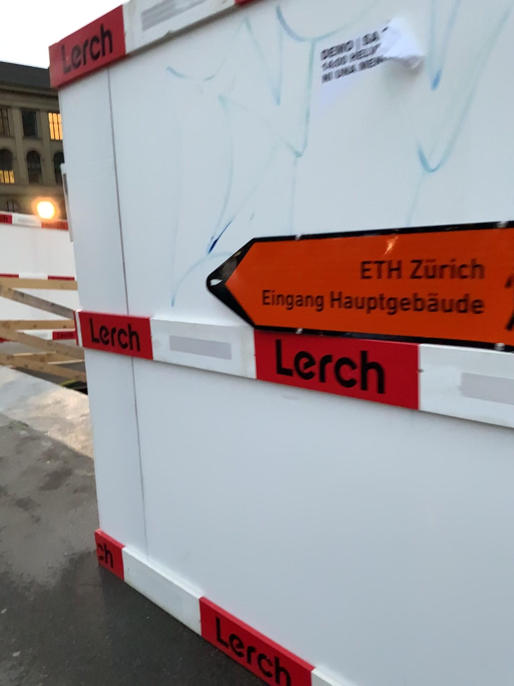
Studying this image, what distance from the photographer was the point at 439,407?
1.21m

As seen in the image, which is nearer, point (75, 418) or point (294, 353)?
point (294, 353)

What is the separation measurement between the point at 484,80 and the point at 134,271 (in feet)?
4.18

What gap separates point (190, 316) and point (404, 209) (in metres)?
0.82

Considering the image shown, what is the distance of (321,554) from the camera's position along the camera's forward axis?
1573 mm

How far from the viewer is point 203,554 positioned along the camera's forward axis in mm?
1961

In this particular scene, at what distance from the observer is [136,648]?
192 centimetres

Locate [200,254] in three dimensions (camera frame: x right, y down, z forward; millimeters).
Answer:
(-167, -245, 1723)

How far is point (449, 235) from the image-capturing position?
1.14 m

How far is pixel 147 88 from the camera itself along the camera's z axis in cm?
178

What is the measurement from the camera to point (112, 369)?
7.21ft

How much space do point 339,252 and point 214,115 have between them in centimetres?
60

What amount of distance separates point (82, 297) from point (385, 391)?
1369 mm

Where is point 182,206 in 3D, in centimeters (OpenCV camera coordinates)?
(-23, -40, 175)

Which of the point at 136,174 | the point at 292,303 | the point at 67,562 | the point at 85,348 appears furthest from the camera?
the point at 67,562

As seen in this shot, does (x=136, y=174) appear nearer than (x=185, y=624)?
Yes

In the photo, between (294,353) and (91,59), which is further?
(91,59)

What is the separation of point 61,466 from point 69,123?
7.11 feet

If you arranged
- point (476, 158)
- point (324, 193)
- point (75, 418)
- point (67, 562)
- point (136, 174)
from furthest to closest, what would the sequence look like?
1. point (75, 418)
2. point (67, 562)
3. point (136, 174)
4. point (324, 193)
5. point (476, 158)

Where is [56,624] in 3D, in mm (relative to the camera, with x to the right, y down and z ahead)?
(-732, 1058, 2082)

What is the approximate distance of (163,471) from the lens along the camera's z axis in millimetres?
2061

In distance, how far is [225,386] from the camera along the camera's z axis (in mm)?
1729

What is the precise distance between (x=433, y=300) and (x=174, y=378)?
998 millimetres
